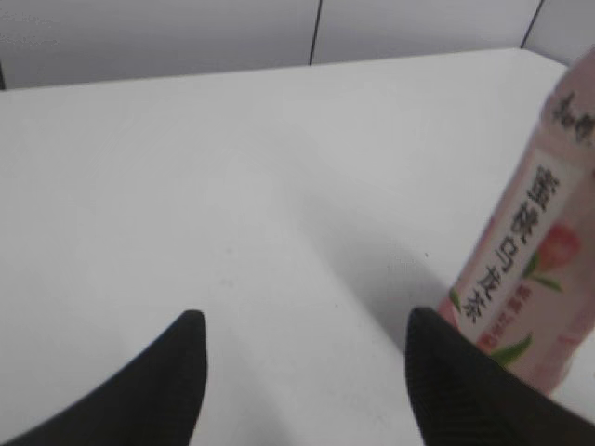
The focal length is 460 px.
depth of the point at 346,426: 20.2 cm.
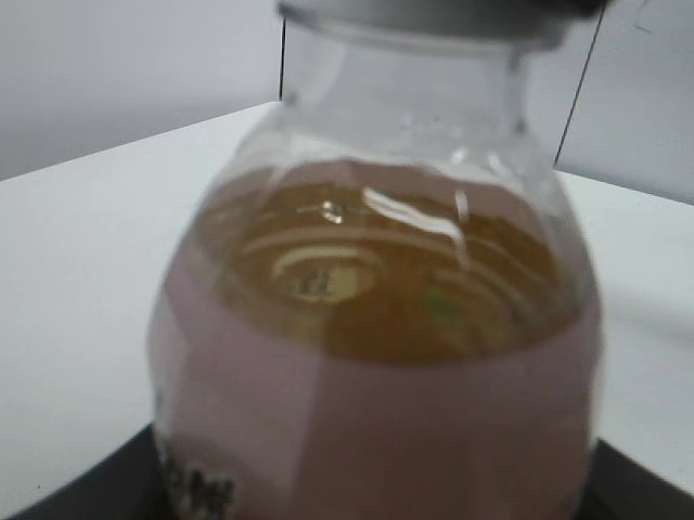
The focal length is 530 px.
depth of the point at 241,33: 68.9 cm.
